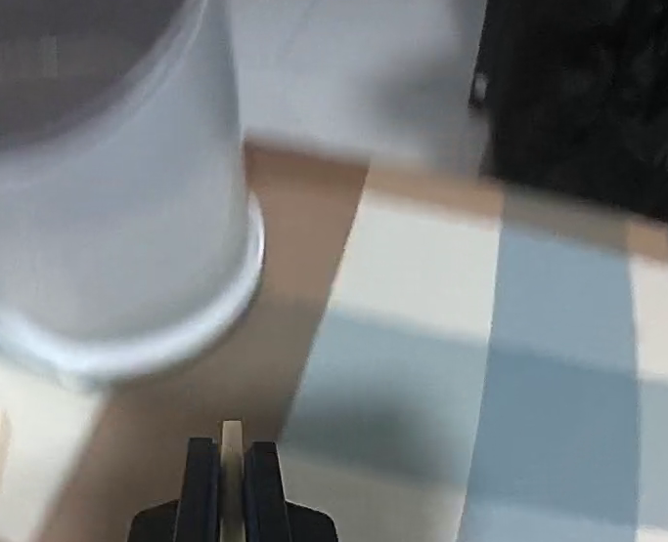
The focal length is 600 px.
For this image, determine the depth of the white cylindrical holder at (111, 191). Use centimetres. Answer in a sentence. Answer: Relative to the camera, the white cylindrical holder at (111, 191) sits at a depth of 14.2 centimetres.
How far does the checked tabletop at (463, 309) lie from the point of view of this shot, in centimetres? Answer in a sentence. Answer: Measured from the camera, the checked tabletop at (463, 309) is 22.5 centimetres away.
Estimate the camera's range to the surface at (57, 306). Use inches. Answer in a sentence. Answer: In camera coordinates, the surface at (57, 306) has a depth of 6.8 inches.
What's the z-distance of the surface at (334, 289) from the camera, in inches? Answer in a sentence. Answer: From the lens, the surface at (334, 289) is about 9.0 inches away.
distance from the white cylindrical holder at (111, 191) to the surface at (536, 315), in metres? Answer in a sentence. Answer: Between the white cylindrical holder at (111, 191) and the surface at (536, 315), the distance is 0.161 metres.
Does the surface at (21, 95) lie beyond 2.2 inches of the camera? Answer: Yep
